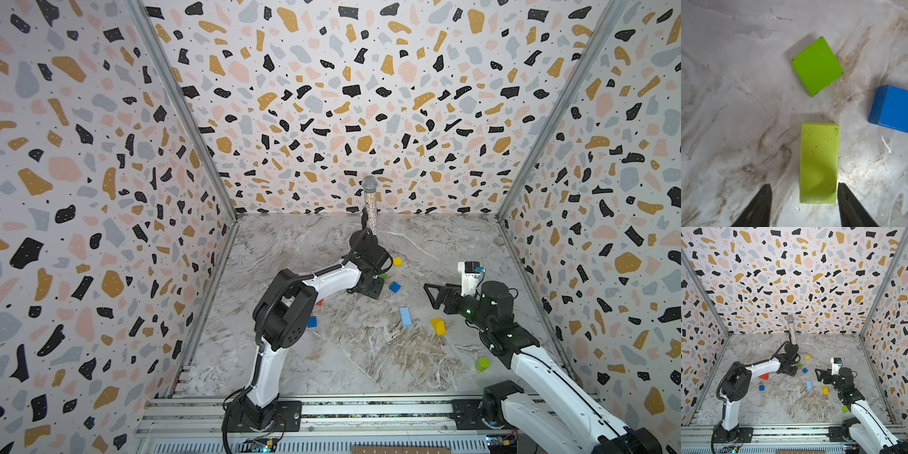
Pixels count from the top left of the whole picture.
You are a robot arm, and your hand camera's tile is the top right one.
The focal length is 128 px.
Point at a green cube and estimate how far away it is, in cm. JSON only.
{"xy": [817, 65], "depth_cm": 9.3}
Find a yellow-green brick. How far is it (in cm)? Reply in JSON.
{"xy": [819, 163], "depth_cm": 10.1}
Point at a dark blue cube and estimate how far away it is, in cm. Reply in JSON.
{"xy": [896, 108], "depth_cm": 9.8}
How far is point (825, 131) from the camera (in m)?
0.099
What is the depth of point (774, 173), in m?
0.116
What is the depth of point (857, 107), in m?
0.112
